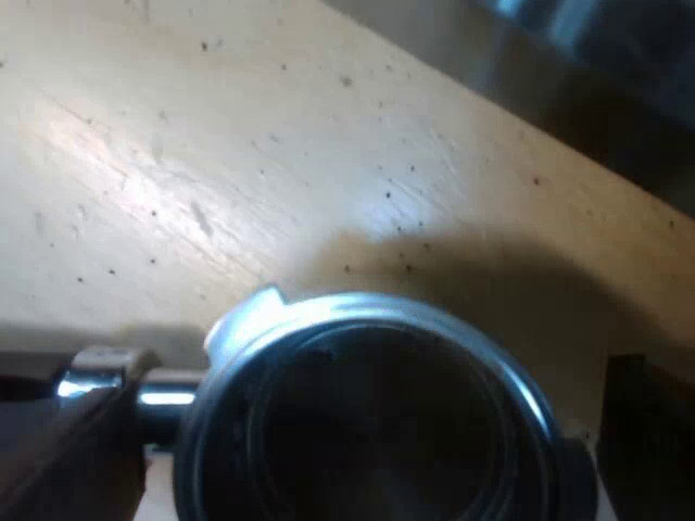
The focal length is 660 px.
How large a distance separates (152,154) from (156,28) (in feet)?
0.081

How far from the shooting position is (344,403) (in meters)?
0.123

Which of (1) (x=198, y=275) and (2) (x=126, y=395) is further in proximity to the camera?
(1) (x=198, y=275)

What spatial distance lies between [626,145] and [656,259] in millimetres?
22

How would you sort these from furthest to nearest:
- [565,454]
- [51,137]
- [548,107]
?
[51,137]
[548,107]
[565,454]

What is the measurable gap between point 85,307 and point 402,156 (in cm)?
7.7

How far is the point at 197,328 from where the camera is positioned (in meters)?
0.143

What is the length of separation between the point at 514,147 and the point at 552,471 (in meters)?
0.059

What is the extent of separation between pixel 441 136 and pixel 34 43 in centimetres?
8.6

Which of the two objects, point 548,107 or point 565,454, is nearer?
point 565,454

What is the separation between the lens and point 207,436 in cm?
10.3

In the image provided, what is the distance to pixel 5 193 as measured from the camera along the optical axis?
0.476 feet

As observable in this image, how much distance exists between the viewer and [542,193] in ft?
0.411

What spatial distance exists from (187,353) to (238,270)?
2.2 cm

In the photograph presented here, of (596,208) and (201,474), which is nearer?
(201,474)

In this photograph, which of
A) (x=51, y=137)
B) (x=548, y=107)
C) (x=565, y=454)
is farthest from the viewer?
(x=51, y=137)

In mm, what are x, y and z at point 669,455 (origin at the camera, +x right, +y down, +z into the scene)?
(42, 25, 90)

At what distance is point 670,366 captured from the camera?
0.416 feet

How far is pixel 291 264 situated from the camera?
0.136m

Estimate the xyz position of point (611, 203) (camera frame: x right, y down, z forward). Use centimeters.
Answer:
(4.7, -1.3, 12.3)

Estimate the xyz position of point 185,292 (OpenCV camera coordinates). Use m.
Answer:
(-0.037, 0.004, 0.142)

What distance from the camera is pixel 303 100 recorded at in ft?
0.427

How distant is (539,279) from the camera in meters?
0.128
